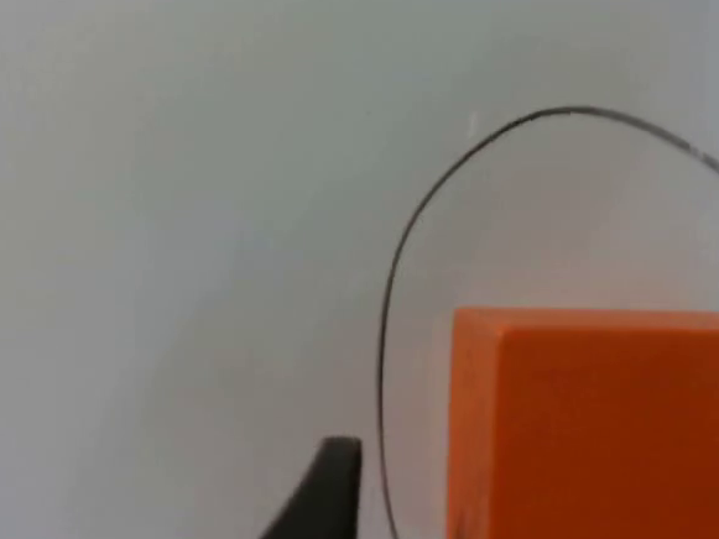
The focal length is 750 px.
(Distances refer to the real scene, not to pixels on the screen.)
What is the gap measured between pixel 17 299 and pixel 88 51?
5.2 cm

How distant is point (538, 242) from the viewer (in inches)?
5.90

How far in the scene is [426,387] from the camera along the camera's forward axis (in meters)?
0.151

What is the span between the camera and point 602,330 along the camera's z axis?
100mm

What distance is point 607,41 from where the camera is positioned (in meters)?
0.149

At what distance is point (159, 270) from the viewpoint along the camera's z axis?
6.01 inches

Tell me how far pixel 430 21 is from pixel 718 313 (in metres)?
0.079

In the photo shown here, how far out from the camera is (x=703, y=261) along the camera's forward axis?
0.489ft

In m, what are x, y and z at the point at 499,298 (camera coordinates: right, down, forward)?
(0.028, 0.006, 0.150)

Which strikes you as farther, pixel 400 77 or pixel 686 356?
pixel 400 77

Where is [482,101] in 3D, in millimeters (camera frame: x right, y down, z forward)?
(24, -33, 150)

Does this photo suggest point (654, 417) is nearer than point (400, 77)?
Yes

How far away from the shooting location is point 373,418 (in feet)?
0.497

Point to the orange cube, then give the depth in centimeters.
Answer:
(608, 435), 10.0 centimeters

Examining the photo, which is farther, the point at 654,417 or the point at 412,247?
the point at 412,247

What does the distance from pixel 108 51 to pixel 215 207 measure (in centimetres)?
3.7

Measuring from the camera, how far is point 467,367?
124 millimetres
